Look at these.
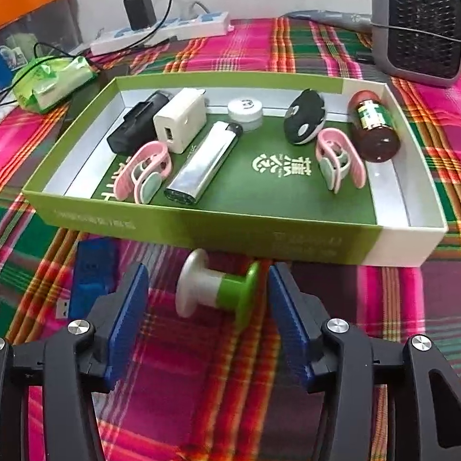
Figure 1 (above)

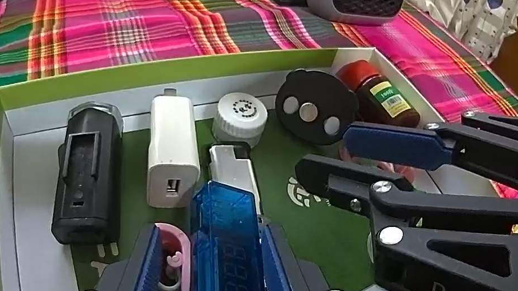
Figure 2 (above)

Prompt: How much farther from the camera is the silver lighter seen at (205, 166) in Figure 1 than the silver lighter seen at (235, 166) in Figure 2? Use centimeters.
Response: 2.5cm.

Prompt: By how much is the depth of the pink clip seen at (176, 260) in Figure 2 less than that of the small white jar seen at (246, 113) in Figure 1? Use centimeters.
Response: 8.3cm.

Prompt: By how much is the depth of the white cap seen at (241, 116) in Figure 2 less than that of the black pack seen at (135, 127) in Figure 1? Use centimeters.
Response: 3.9cm.

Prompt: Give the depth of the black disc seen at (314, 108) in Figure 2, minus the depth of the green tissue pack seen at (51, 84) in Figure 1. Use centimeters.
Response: -12.9cm.

